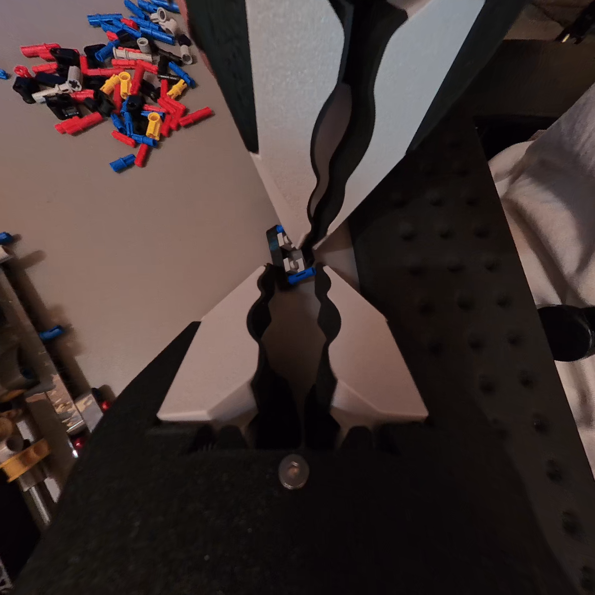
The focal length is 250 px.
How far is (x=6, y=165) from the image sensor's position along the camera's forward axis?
0.153m

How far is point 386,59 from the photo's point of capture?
0.071m

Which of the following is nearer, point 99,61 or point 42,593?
point 42,593

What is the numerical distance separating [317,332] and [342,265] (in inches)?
1.82

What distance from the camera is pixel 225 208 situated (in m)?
0.161

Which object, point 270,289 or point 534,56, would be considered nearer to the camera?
point 270,289

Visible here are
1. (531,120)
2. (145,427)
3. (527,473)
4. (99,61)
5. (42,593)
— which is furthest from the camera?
(531,120)

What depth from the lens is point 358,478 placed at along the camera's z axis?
0.160 feet

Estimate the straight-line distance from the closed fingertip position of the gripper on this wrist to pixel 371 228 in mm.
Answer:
52

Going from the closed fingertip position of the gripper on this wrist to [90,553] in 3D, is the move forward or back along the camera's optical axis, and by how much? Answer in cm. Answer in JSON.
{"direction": "back", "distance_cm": 11.3}

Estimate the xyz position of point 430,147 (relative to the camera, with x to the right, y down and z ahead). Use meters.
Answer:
(0.087, -0.098, 0.163)

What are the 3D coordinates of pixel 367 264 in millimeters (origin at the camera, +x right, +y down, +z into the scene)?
(41, -20, 148)

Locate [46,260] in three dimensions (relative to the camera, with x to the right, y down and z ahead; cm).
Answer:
(-14.2, -2.1, 14.2)

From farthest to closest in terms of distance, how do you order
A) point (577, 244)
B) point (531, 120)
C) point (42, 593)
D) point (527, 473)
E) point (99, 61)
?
1. point (531, 120)
2. point (99, 61)
3. point (577, 244)
4. point (527, 473)
5. point (42, 593)

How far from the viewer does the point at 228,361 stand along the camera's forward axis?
7.8 cm

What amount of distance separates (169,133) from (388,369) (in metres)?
0.201

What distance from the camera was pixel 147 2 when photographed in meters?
0.195

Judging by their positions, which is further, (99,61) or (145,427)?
(99,61)

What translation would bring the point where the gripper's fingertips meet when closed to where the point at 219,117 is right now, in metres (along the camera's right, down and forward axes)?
(-0.055, -0.114, 0.025)

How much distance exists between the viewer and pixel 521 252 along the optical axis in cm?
17.3

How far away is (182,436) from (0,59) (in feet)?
0.940

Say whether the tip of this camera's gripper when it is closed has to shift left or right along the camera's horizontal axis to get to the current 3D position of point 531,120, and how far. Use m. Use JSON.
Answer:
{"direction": "right", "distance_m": 0.221}

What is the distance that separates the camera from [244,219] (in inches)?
6.32

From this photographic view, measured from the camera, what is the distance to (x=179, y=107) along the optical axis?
6.73 inches

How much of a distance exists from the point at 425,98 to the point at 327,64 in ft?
0.121

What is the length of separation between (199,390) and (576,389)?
0.678 feet

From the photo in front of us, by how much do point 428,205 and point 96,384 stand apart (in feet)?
0.692
